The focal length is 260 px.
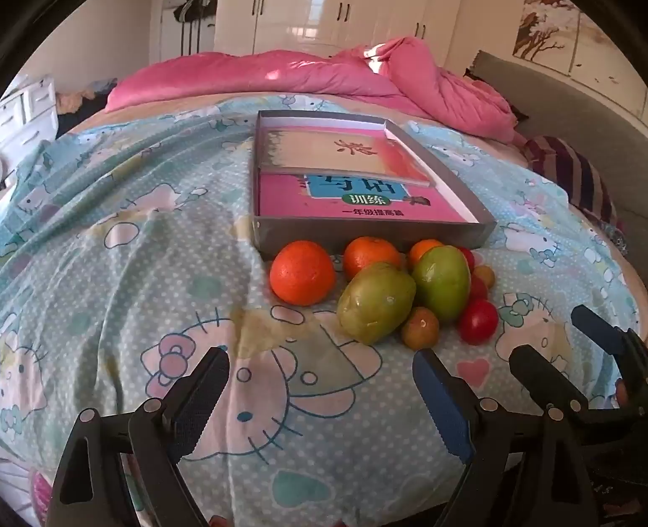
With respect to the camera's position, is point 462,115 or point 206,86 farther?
point 462,115

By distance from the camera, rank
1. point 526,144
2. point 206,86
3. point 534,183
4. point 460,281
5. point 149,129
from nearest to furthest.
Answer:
point 460,281 < point 149,129 < point 534,183 < point 206,86 < point 526,144

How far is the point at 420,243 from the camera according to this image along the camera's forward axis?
0.195 meters

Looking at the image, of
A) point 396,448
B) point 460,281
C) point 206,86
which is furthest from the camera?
point 206,86

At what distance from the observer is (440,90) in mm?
615

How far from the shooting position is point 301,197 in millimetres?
240

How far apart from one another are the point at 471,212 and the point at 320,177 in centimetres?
17.0

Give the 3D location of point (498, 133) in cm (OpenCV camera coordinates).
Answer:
(58.3, -44.9, 64.4)

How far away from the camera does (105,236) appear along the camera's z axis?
158 millimetres

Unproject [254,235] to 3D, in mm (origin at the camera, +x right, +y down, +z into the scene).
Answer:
(-49, -20, 178)

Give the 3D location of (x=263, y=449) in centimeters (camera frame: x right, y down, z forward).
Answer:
(-2.9, 8.8, 9.7)

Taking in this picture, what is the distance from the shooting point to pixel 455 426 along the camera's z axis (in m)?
0.062

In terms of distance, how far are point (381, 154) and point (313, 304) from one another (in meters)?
0.249

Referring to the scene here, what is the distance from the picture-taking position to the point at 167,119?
1.273ft

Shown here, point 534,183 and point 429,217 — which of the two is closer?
point 429,217

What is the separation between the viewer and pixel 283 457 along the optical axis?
96 mm

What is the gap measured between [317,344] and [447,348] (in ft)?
0.273

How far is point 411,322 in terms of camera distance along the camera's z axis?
0.462 feet

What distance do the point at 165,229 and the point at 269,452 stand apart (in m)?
0.169

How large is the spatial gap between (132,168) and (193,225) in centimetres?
15.1

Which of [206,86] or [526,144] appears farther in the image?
[526,144]

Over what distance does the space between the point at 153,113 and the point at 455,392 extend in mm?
693

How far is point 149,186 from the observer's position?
0.750ft
